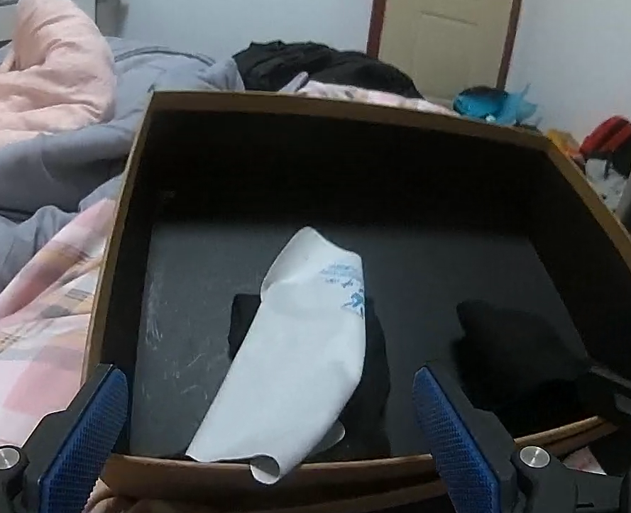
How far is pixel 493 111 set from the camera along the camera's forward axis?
2102 mm

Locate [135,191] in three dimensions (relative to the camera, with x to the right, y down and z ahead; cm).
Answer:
(-9.4, -3.4, 21.3)

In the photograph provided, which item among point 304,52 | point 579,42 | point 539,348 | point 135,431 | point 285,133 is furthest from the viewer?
point 579,42

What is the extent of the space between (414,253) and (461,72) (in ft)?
7.747

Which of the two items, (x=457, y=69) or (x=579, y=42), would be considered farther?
(x=457, y=69)

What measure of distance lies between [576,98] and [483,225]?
6.513 feet

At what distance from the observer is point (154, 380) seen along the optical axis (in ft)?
0.672

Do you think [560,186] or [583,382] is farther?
[560,186]

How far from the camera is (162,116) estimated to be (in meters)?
0.255

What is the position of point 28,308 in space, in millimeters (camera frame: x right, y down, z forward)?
(-183, 35, 235)

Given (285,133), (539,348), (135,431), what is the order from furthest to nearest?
(285,133)
(539,348)
(135,431)

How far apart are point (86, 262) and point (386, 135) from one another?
0.765 ft

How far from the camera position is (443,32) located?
2.099 metres

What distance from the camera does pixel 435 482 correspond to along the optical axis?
14.4 centimetres

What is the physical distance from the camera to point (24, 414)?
0.146m

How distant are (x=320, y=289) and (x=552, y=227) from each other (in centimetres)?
21.3

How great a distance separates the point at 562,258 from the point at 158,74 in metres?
0.537

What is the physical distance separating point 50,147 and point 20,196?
1.95 inches

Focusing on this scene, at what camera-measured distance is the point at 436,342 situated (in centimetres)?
25.6

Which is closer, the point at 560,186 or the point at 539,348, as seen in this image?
the point at 539,348

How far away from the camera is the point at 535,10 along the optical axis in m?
1.961

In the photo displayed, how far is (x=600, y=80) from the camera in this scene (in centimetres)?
159.4

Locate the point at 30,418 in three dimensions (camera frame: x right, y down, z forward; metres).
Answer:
(-0.118, 0.070, 0.146)
